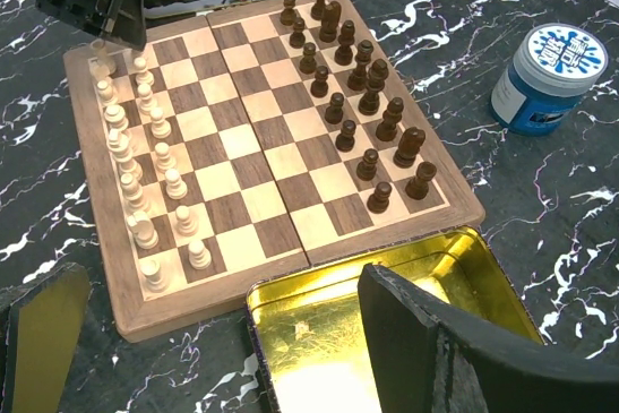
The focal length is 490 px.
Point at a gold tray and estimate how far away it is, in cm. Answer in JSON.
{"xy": [302, 304], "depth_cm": 36.4}
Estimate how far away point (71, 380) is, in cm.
34.9
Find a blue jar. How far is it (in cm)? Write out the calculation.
Location: (559, 63)
Edges: (513, 56), (578, 102)
Size in pixels = √((578 − 513)² + (102 − 56)²) = 80 px
True size ≈ 6.3 cm
Depth = focal length × true size ÷ size in pixels = 490 × 6.3 ÷ 80 = 38.6 cm
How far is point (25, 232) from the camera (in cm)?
40.6
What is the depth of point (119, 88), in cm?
44.3
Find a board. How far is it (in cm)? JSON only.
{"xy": [275, 199], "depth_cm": 38.2}
